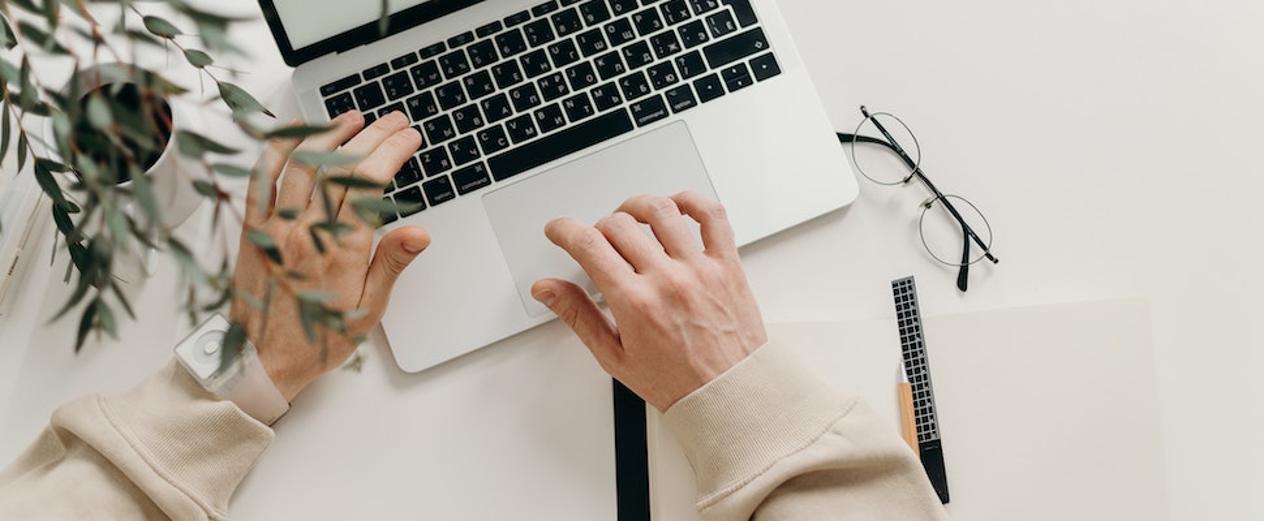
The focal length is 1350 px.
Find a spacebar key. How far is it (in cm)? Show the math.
Position in the image: (559, 145)
Endpoints: (491, 171), (631, 117)
Size in the image = √((631 − 491)² + (171 − 117)²) = 150 px
Actual size ≈ 9.2 cm
Depth = focal length × actual size ÷ size in the image = 1350 × 9.2 ÷ 150 = 82.8 cm
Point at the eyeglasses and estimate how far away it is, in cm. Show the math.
Position in the image: (907, 169)
Endpoints: (860, 107), (993, 263)
Size in the image = √((993 − 860)² + (263 − 107)²) = 205 px
Actual size ≈ 13.2 cm
Depth = focal length × actual size ÷ size in the image = 1350 × 13.2 ÷ 205 = 86.9 cm
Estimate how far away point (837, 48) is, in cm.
88.5
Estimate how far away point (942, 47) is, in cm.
88.7
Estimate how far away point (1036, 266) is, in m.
0.865
